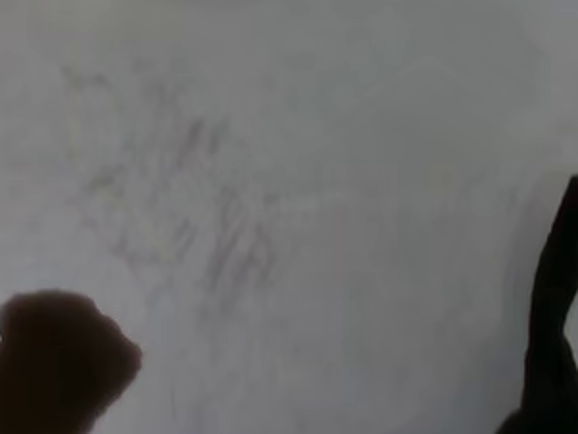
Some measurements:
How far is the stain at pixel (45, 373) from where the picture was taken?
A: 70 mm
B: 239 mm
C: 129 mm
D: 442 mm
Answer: B
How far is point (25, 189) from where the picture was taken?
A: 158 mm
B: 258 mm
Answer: B
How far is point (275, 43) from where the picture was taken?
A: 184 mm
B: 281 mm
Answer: B
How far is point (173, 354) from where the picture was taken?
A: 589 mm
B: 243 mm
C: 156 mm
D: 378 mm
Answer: B
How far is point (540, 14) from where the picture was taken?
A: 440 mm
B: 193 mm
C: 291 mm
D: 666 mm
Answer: C
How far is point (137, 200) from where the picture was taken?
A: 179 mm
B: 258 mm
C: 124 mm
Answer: B
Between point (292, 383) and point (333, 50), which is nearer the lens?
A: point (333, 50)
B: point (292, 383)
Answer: B
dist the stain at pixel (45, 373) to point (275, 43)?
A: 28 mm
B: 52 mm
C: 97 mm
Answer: C
